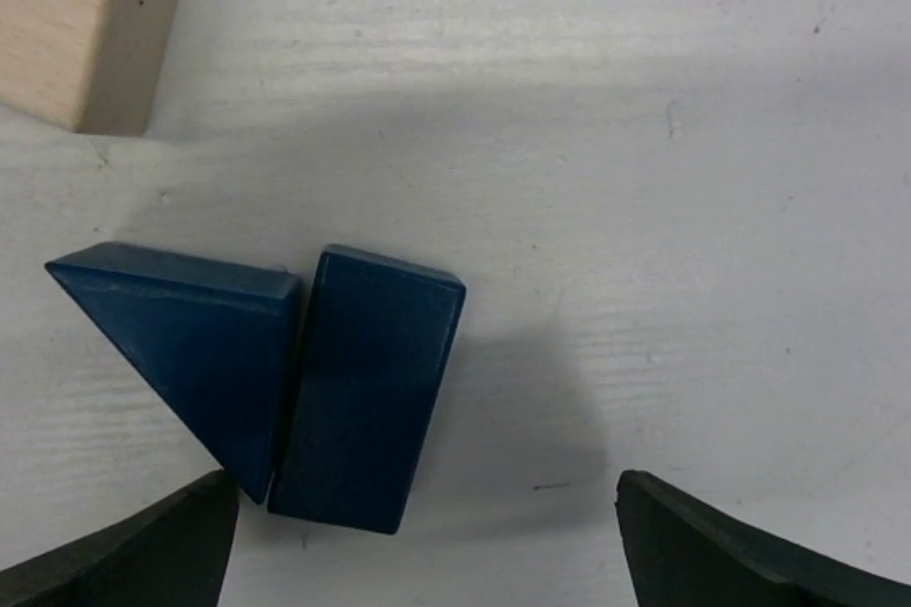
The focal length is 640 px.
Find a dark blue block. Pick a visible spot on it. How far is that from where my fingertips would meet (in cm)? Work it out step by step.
Where the fingertips would meet: pixel (431, 474), depth ≈ 14.9 cm
Dark blue block: pixel (205, 329), depth ≈ 11.1 cm
Ahead = object depth - fingertip depth = 11.1 - 14.9 = -3.8 cm
Right of the fingertips ≈ -3.9 cm
Down from the fingertips ≈ -3.0 cm
Straight-line distance = √(ahead² + right² + down²) = √((-3.8)² + (-3.9)² + (-3.0)²) = 6.2 cm
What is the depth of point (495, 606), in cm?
17.2
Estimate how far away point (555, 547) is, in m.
0.167
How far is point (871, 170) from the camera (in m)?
0.137
